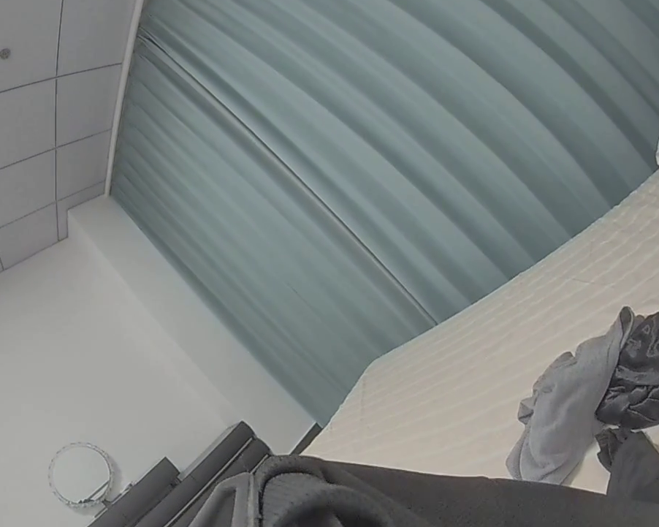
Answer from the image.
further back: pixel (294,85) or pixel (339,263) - Pixel (339,263).
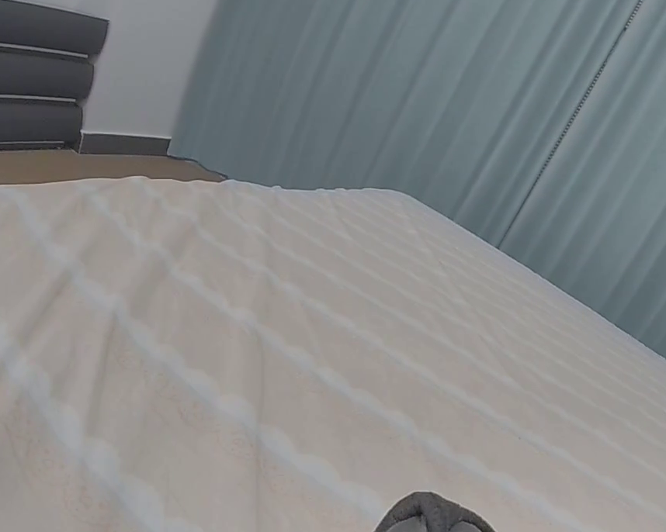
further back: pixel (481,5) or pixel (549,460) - Pixel (481,5).
